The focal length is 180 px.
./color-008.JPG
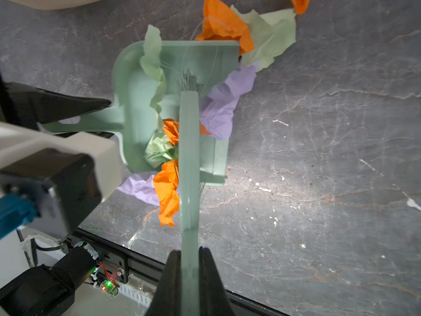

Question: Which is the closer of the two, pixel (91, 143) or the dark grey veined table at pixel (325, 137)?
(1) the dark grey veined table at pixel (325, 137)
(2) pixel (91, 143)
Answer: 2

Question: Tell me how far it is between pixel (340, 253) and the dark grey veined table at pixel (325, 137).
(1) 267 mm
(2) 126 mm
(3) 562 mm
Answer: 2

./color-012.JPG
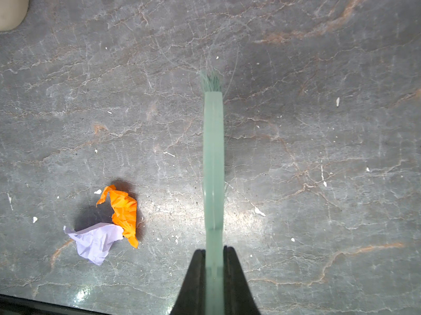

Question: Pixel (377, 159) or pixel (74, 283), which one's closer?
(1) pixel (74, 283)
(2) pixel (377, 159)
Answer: 2

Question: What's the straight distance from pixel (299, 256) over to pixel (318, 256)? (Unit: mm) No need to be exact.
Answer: 23 mm

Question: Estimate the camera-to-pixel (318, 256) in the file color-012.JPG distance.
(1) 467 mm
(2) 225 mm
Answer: 2

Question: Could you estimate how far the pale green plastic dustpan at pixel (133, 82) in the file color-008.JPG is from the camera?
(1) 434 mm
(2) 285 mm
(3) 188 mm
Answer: 3

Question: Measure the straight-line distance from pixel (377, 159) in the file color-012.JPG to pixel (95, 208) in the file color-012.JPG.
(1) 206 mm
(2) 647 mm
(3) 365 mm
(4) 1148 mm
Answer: 3

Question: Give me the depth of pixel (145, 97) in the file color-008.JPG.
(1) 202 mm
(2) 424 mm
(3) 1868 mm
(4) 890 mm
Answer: 1

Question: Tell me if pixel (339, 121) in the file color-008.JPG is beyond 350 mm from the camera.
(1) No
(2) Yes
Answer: 1

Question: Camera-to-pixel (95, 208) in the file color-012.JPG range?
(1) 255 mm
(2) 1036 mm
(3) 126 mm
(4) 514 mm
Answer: 1

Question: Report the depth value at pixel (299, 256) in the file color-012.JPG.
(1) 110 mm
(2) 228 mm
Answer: 2

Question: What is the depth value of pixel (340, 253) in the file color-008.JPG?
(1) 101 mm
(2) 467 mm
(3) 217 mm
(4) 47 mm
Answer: 3

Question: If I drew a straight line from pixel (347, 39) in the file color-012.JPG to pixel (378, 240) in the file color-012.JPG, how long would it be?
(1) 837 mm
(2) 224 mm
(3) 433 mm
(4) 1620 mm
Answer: 2

